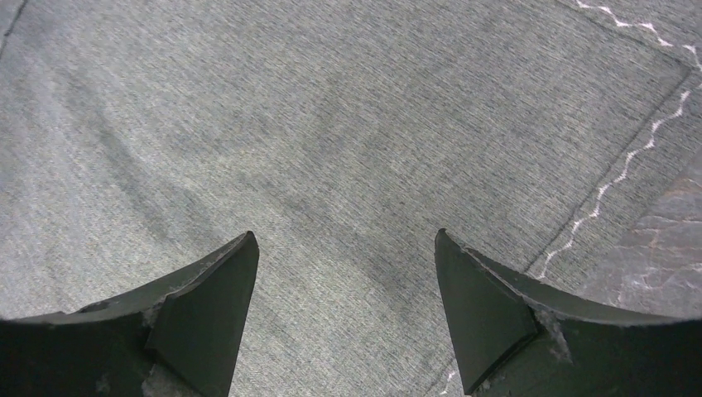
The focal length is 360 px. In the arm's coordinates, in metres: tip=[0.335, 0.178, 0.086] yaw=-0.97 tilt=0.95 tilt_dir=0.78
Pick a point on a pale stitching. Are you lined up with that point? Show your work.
Pale stitching: pixel (646, 25)
Going straight down, the gripper lands at: (376, 231)
Error right in the picture ≈ 0.147 m
Error up in the picture ≈ 0.112 m
Picture right, in the arm's axes = (cos(yaw), sin(yaw)) = (cos(-0.97), sin(-0.97)) = (0.565, -0.825)
Picture up, in the arm's axes = (-sin(yaw), cos(yaw)) = (0.825, 0.565)
Move = error right · picture right + error up · picture up = 0.147 · (0.565, -0.825) + 0.112 · (0.825, 0.565) = (0.175, -0.058) m
Goal = tip + move = (0.335, 0.178) + (0.175, -0.058) = (0.510, 0.120) m
Distance to move = √(0.175² + (-0.058)²) = 0.184 m
Lined up (within 0.02 m)? 0.184 ≥ 0.02, so no
